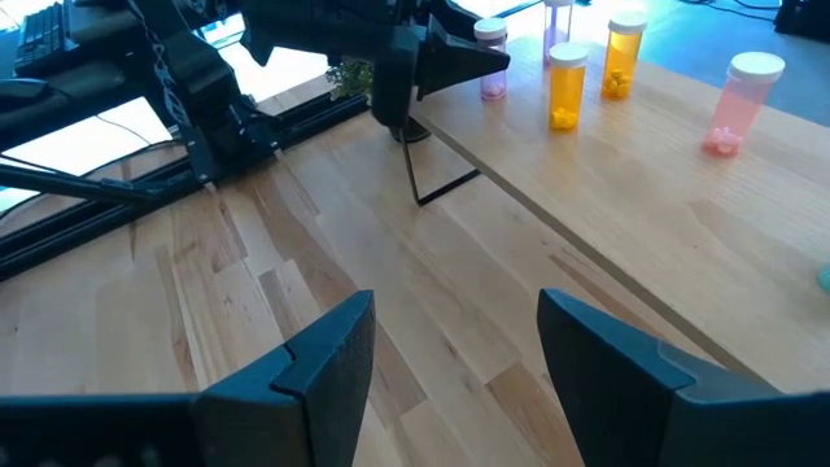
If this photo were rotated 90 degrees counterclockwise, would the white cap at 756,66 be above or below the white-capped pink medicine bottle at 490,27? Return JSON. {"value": "above"}
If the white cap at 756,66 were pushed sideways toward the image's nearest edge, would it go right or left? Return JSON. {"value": "right"}
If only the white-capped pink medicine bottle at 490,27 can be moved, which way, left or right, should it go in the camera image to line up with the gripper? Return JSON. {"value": "left"}
